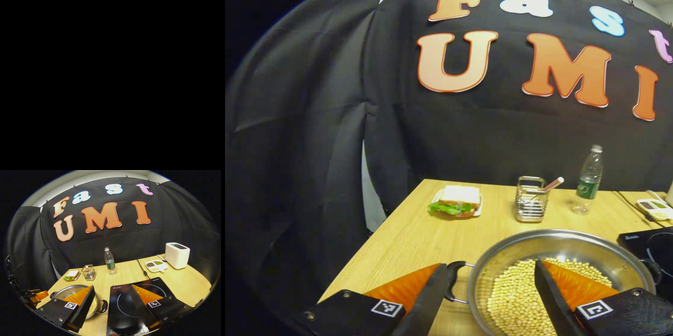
- the steel pot at (527, 248) z-depth: 0.279m
- the spot at (609, 141) depth from viewpoint: 0.578m
- camera range to the spot at (570, 61): 0.505m
- camera range to the spot at (529, 266): 0.268m
- true distance the steel pot at (527, 248) to the spot at (503, 93): 0.597m
- the spot at (574, 127) observed depth: 0.612m
- the spot at (570, 61) → the spot at (574, 127) length: 0.309m
